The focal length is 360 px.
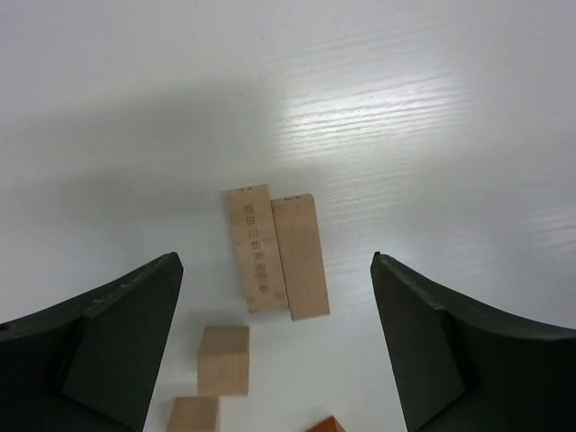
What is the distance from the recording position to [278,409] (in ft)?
0.816

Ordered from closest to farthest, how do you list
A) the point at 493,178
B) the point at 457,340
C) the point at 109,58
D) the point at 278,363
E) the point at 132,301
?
the point at 457,340 → the point at 132,301 → the point at 109,58 → the point at 493,178 → the point at 278,363

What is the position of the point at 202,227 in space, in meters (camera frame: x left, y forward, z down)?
(0.052, 0.214, 0.007)

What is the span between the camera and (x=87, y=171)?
202 mm

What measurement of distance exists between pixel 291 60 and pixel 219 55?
3.9cm

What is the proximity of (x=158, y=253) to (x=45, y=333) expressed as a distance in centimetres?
15.0

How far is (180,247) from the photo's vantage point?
8.51 inches

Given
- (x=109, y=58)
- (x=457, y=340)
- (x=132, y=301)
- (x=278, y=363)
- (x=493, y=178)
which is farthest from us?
(x=278, y=363)

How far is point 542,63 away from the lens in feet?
0.675

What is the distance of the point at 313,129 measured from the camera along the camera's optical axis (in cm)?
20.5

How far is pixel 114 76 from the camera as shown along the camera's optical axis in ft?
0.626

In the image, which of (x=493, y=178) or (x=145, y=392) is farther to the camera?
(x=493, y=178)

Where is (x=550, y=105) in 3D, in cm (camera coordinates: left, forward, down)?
(-15.9, 21.2, -6.7)

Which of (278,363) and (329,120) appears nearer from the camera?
(329,120)

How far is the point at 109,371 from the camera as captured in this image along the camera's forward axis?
0.092m

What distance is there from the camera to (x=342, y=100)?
0.664ft

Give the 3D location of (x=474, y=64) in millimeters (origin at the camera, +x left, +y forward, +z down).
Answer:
(-108, 203, -88)

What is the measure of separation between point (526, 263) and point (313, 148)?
0.164 metres

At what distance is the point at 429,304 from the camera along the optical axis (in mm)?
88

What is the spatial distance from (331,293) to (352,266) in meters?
0.023

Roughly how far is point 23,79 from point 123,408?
0.181 metres

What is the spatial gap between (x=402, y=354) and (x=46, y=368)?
3.69 inches

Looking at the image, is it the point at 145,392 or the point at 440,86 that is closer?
the point at 145,392
